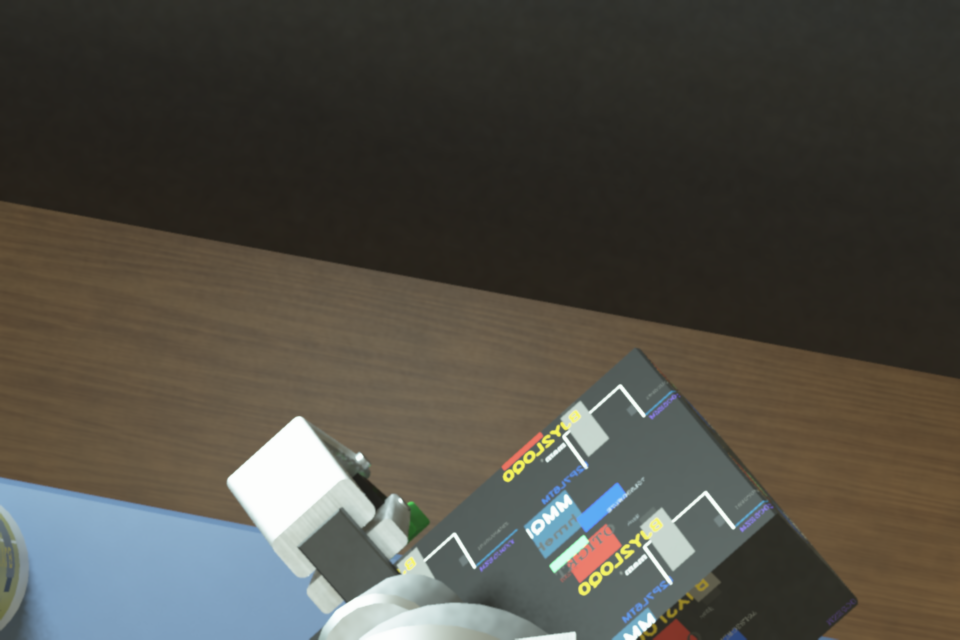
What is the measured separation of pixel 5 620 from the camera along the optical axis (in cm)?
92.0

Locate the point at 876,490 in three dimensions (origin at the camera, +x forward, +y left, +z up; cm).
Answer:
(173.5, -26.6, -11.5)

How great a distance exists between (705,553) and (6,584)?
336 millimetres

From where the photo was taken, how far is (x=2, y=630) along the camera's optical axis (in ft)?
3.04

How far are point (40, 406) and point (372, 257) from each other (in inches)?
10.28

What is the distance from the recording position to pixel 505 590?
2.252 ft

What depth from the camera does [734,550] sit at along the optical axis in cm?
63.9

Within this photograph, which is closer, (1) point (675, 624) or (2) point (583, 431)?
(1) point (675, 624)

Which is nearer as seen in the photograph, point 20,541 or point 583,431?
point 583,431

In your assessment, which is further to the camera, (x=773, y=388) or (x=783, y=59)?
(x=773, y=388)

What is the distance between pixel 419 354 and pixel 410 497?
0.10m

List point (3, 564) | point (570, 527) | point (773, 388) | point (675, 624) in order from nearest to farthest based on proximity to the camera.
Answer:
point (675, 624)
point (570, 527)
point (3, 564)
point (773, 388)

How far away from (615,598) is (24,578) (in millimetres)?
332

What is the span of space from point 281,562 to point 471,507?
8.59 inches

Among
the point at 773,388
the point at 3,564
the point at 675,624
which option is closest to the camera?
the point at 675,624

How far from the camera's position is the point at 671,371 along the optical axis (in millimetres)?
1752

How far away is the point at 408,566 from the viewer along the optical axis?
0.72m

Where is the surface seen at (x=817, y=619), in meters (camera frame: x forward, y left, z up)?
(0.657, -0.086, -0.076)

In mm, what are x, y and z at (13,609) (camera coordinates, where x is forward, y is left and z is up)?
(921, 166, -103)

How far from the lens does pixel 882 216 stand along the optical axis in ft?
3.88

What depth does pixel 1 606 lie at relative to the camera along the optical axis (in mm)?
900

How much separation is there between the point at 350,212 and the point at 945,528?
0.49 m

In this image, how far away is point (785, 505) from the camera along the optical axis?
173.7 centimetres
